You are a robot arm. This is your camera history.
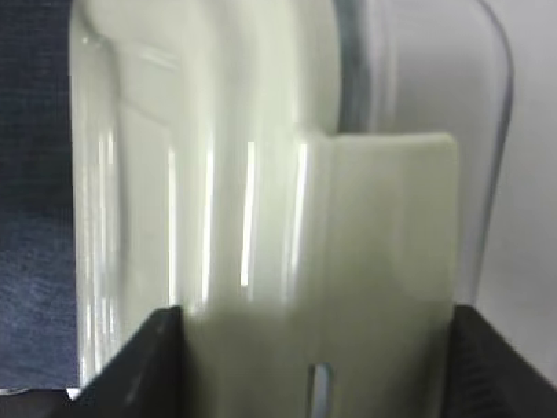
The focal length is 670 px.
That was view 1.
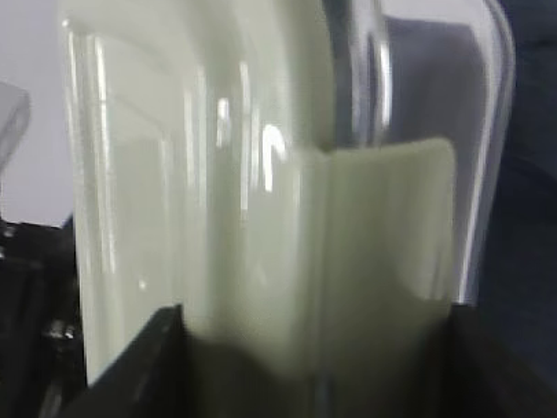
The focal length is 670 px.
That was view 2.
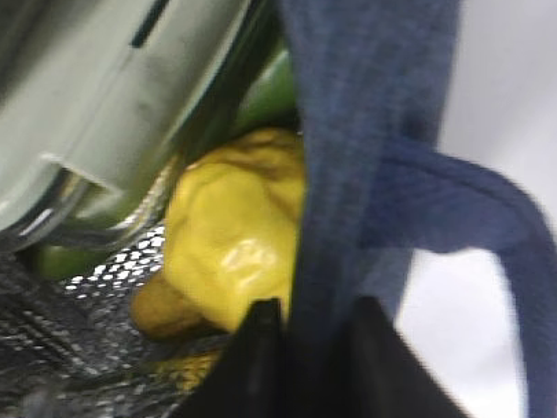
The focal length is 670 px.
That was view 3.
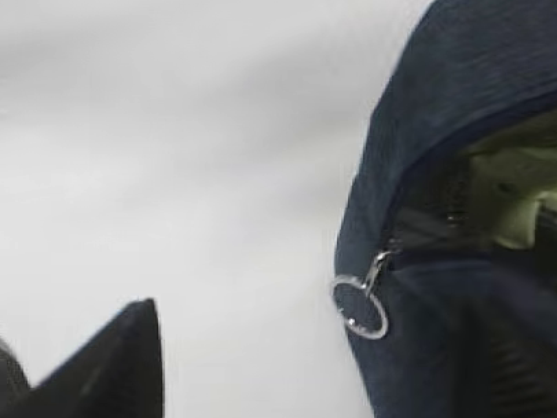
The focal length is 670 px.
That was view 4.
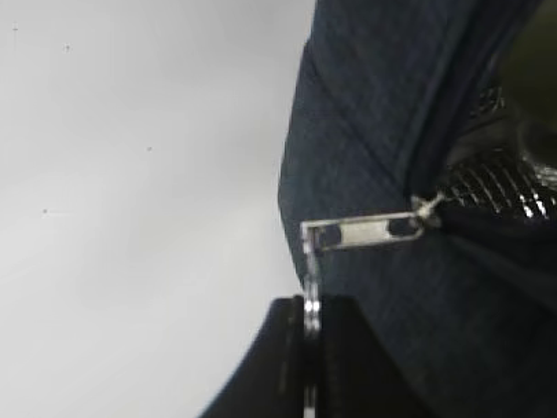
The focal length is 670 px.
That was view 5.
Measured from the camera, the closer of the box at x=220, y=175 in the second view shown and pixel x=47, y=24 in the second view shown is the box at x=220, y=175 in the second view shown.
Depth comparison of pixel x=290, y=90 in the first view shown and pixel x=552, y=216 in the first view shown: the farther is pixel x=552, y=216 in the first view shown.
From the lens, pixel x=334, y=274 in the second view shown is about 3.8in away.
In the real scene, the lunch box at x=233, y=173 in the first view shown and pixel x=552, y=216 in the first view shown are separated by 2.8in, point to point.
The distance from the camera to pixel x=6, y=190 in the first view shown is 8.0in.
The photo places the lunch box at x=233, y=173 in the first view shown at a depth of 3.8in.
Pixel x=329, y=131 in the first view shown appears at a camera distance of 3.5in.
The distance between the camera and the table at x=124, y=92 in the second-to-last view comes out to 17.7in.
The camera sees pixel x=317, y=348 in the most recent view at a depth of 4.1in.
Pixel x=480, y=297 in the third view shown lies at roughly 10.5in from the camera.
